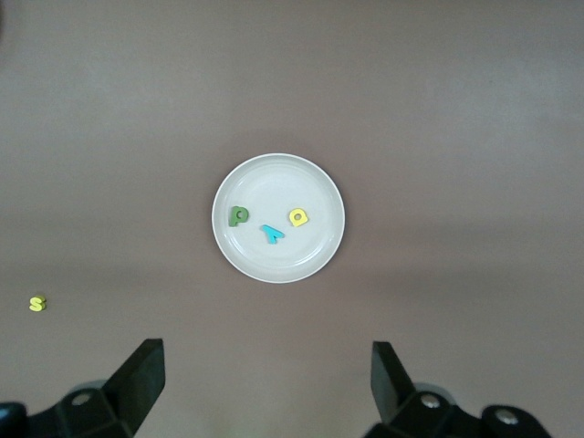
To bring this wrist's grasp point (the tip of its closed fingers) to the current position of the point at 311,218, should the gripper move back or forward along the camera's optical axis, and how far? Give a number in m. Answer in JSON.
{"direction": "forward", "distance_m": 0.384}

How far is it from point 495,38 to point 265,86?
0.332m

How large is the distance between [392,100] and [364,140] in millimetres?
70

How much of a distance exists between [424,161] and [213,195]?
1.073 feet

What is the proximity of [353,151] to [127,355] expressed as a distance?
51.2 cm

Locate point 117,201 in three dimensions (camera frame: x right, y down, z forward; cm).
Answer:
(-27.7, -3.0, 55.0)

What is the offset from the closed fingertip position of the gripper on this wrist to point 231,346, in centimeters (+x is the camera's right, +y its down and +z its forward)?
(-9.6, 15.5, 43.6)

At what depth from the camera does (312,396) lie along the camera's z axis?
61.7cm

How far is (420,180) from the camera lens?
1.764 feet

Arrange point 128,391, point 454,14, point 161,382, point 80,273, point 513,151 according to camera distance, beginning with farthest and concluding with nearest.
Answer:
point 80,273 → point 513,151 → point 454,14 → point 161,382 → point 128,391

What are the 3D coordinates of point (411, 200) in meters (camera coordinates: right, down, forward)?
(0.180, -0.031, 0.544)

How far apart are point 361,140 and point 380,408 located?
44.3cm

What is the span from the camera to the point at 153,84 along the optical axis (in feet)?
1.686

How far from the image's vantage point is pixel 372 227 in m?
0.554

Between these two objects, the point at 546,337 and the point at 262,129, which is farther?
the point at 546,337

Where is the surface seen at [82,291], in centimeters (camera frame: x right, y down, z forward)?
(-35.3, 11.8, 58.3)

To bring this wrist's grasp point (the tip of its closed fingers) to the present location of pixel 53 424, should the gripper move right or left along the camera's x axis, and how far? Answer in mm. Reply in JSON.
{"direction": "left", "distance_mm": 56}

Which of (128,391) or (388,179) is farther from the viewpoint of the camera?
(388,179)

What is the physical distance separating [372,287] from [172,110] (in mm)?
415

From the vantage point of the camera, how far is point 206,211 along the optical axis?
55.3 centimetres

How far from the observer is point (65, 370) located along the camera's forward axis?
2.016 feet

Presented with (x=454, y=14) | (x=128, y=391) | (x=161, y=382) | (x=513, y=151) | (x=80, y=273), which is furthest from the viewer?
(x=80, y=273)

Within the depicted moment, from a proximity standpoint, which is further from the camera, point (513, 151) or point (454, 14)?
point (513, 151)

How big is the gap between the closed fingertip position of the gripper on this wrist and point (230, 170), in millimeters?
408

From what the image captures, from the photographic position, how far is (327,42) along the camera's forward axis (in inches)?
19.69

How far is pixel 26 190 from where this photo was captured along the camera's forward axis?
0.548 meters

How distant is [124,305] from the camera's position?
0.588 m
